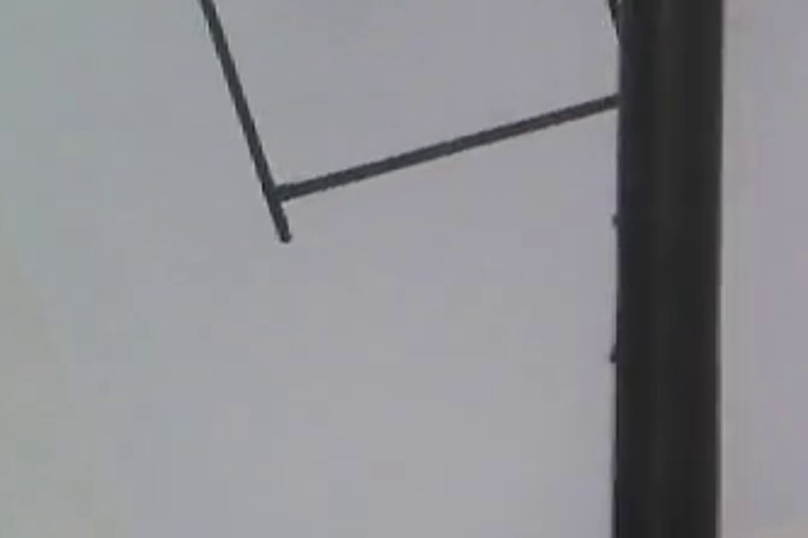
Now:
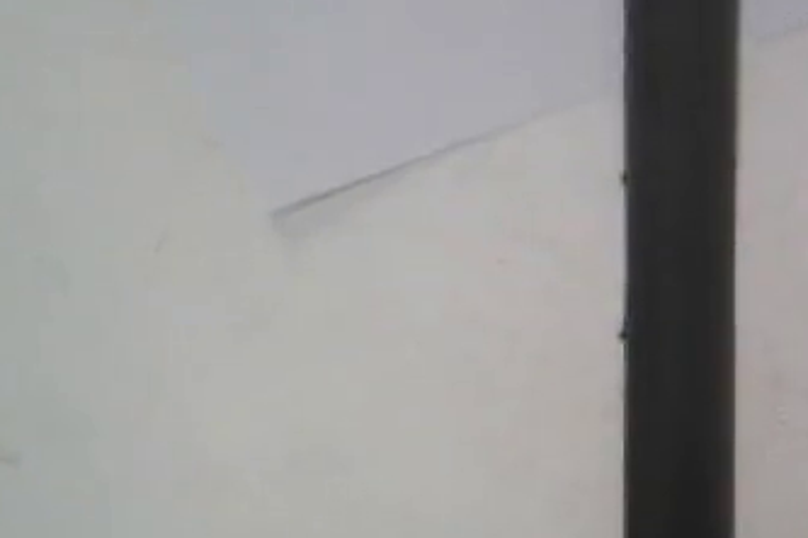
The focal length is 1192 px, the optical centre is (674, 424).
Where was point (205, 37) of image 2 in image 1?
out of view
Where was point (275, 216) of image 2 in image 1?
out of view
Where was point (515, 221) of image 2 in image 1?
out of view
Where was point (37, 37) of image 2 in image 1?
out of view
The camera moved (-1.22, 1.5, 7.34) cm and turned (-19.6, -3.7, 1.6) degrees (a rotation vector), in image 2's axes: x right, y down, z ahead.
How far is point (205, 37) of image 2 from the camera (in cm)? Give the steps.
Same point in image 1: out of view, so can't triangulate
Depth ≈ 20.4 cm
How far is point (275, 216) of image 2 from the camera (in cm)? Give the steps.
Same point in image 1: out of view, so can't triangulate
Depth ≈ 21.6 cm
